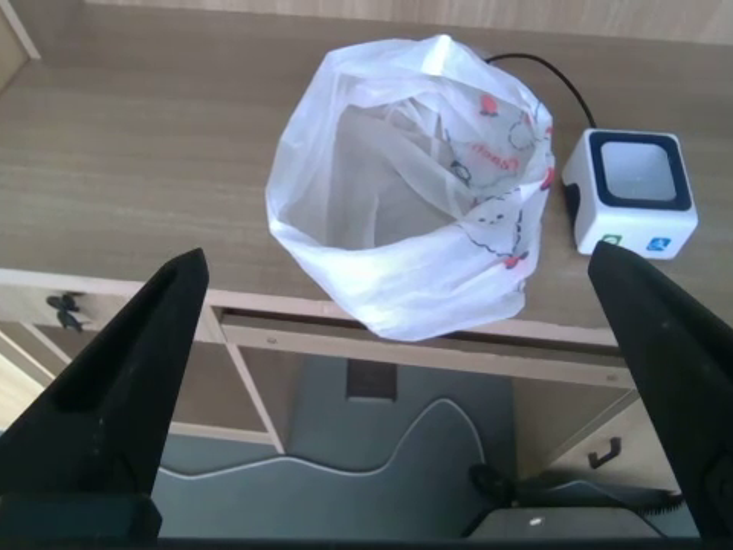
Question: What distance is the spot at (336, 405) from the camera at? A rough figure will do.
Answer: Close to 113 centimeters.

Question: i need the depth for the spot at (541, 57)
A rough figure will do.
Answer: Looks like 69 centimeters.

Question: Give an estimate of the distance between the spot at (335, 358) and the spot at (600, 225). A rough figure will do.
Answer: About 81 centimeters apart.

